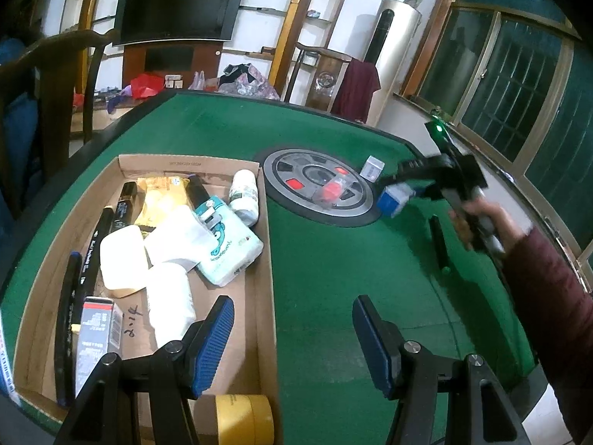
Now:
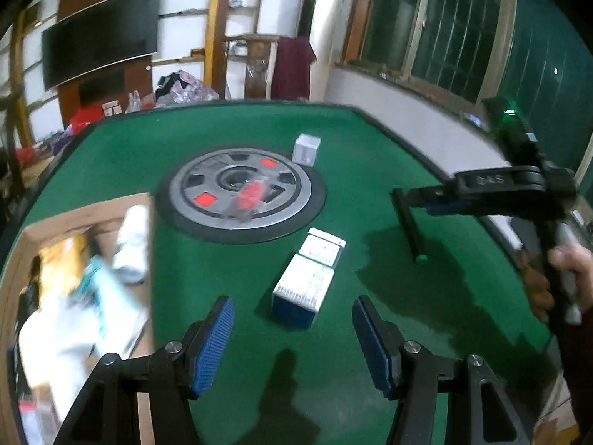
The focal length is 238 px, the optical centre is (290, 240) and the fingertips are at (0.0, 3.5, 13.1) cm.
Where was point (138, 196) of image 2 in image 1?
[249, 163]
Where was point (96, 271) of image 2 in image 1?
[219, 207]
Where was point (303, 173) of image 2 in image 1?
[367, 186]
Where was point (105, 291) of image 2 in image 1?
[227, 222]
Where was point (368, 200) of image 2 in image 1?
[412, 219]
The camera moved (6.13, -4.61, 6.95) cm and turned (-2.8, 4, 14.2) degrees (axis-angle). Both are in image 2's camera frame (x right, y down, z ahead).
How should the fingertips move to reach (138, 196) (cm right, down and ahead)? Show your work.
Match in image 1: (249, 163)
Lens distortion: too large to triangulate
Depth ≈ 19.8 cm
Right of the camera ≈ -15.1 cm
Down from the camera ≈ -4.4 cm
From the fingertips = (right, down, depth) - fingertips = (-15.1, -4.4, 19.8) - (0.0, 3.5, 13.1) = (-15.1, -7.9, 6.7) cm
Is that point where the fingertips would close? no
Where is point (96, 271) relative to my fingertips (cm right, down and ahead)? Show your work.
Match in image 1: (219, 207)
Lens distortion: too large to triangulate
Depth ≈ 13.7 cm
Right of the camera ≈ -15.0 cm
Down from the camera ≈ 2.4 cm
From the fingertips = (right, down, depth) - fingertips = (-15.0, 2.4, 13.7) - (0.0, 3.5, 13.1) = (-15.0, -1.1, 0.6) cm
Is that point where the fingertips would close? no
